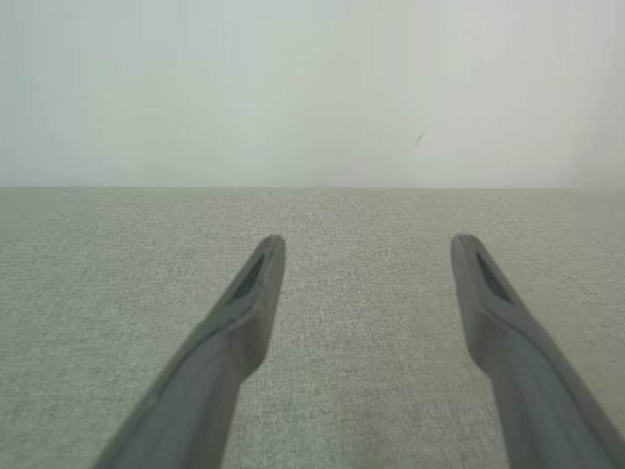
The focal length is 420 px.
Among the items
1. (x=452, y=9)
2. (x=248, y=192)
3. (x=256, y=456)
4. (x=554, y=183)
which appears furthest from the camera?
(x=554, y=183)

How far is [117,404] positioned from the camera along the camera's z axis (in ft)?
0.537

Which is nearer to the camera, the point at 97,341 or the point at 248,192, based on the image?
the point at 97,341

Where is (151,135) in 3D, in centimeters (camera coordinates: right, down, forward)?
(-17.5, -10.9, 47.6)

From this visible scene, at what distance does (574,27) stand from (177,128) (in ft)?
1.647

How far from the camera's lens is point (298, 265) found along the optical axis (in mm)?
246

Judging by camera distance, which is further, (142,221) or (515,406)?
(142,221)

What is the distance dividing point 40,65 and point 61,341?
1.169 feet

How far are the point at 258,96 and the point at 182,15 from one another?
0.106 metres

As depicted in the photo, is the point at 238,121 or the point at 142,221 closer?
the point at 142,221

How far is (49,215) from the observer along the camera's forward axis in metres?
0.290

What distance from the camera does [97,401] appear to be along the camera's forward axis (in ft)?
0.541

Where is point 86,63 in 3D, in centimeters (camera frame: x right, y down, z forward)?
(-22.4, -17.1, 43.3)

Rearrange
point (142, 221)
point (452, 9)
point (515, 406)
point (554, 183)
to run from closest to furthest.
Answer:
point (515, 406) → point (142, 221) → point (452, 9) → point (554, 183)

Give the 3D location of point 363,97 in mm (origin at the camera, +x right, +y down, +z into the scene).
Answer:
(62, -164, 490)

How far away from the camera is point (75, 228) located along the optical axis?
274 mm

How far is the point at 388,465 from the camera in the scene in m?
0.145

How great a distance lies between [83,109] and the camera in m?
0.452

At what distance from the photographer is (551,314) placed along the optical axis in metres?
0.218

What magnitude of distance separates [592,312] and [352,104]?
35.7 centimetres

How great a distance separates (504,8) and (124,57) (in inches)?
16.74

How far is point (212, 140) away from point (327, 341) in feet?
1.166

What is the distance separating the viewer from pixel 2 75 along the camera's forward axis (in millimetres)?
426
